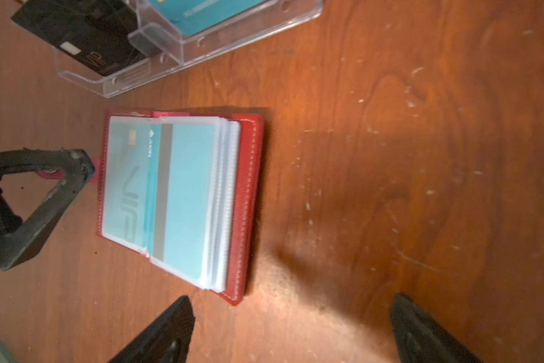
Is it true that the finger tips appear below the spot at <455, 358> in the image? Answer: No.
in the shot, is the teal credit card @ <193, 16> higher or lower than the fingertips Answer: Higher.
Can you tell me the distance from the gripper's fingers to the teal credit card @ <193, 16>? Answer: Approximately 16.0 cm.
